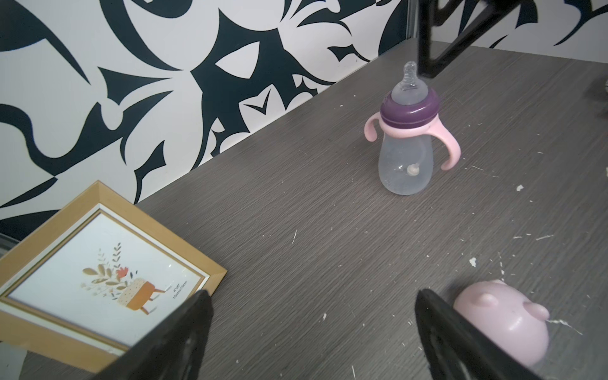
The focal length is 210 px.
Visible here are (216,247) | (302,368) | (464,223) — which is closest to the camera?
(302,368)

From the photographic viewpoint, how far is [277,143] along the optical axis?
0.522 meters

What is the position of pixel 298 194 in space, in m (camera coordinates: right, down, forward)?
(-0.021, 0.021, 0.397)

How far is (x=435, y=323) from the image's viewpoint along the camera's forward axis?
0.079 meters

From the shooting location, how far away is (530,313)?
181 millimetres

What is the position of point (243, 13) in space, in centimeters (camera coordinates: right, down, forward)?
(-14.8, -35.2, 47.1)

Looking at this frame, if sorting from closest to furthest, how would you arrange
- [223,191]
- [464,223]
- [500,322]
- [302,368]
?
[500,322] → [302,368] → [464,223] → [223,191]

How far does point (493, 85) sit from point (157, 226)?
670mm

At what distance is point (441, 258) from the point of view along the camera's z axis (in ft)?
0.886

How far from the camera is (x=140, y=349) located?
0.198ft

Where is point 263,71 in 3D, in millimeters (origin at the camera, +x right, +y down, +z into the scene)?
(-121, -269, 549)

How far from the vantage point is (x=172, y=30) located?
0.419 metres

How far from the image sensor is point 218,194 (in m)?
0.455

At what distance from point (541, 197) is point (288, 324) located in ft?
1.216

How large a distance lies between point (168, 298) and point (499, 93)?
67.4 cm

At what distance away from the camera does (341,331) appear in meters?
0.248

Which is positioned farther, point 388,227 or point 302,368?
point 388,227

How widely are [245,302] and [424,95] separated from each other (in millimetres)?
337

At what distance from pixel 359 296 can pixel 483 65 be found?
0.595 meters

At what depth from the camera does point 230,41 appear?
481 millimetres

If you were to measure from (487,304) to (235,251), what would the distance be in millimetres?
325

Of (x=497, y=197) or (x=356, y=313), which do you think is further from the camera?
(x=497, y=197)

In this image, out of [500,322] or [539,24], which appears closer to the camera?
[500,322]
